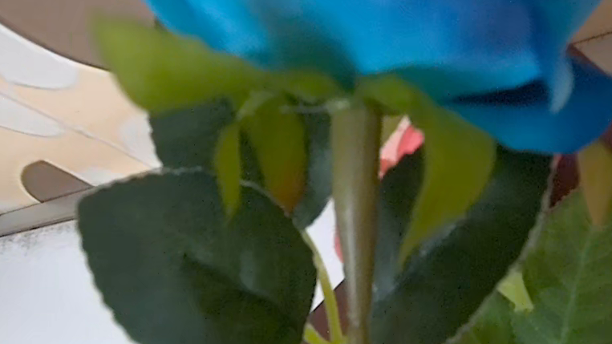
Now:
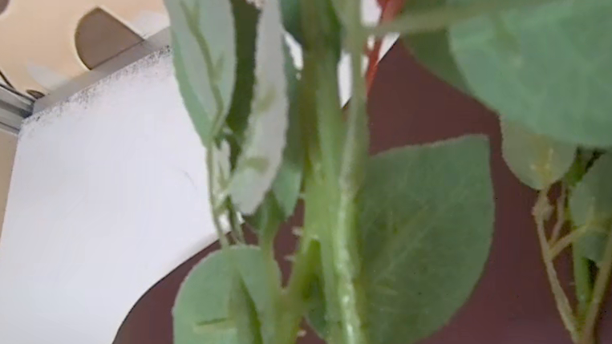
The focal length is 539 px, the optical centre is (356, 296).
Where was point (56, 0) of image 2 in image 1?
out of view
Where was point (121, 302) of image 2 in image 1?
out of view
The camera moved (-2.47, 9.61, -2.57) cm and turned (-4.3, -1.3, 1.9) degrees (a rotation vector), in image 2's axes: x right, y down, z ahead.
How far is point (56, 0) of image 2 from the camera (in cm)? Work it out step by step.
In image 1: out of view, so can't triangulate
Depth by eye ~ 41.8 cm
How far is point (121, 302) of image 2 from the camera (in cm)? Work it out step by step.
In image 1: out of view, so can't triangulate
Depth by eye ~ 37.6 cm
